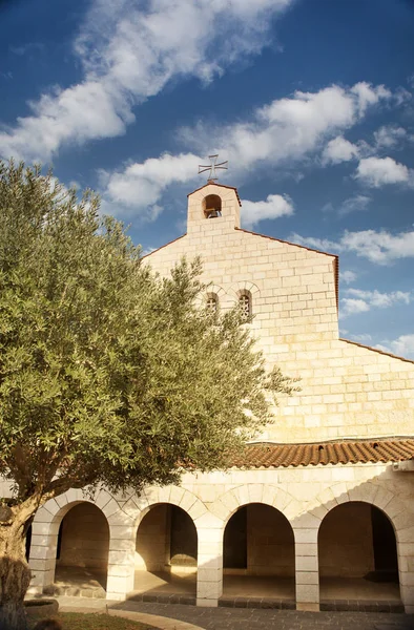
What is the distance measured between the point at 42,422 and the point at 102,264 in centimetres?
270

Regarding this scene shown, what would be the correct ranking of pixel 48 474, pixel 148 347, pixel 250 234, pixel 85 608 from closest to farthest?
pixel 148 347 → pixel 48 474 → pixel 85 608 → pixel 250 234

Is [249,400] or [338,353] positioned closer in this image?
[249,400]

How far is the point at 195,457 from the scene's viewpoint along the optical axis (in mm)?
8633

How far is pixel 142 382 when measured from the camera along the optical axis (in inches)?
314

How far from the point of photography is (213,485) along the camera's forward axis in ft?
45.4

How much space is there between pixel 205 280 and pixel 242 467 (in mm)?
8133

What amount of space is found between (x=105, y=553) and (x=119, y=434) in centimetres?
1208

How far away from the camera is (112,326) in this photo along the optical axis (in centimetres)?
805

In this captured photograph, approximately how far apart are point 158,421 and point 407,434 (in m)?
10.7

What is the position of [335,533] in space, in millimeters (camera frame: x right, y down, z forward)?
(4136, 7040, 16516)

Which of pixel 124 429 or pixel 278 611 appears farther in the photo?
pixel 278 611

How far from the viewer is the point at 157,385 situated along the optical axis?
8016 mm

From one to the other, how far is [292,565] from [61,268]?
13.4m

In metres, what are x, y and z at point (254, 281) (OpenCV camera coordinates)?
(1.80, -1.25, 19.36)

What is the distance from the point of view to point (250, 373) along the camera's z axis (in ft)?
34.8

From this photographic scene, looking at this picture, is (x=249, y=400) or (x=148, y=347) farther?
(x=249, y=400)

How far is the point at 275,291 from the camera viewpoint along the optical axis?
62.4ft

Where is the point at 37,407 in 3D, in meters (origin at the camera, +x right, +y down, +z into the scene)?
(-2.35, 1.29, 7.11)

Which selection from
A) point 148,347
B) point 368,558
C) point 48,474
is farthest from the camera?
point 368,558

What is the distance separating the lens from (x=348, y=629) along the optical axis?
10516mm

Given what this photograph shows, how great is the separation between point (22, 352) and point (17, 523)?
3.60 meters

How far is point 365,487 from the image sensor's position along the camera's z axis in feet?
42.3
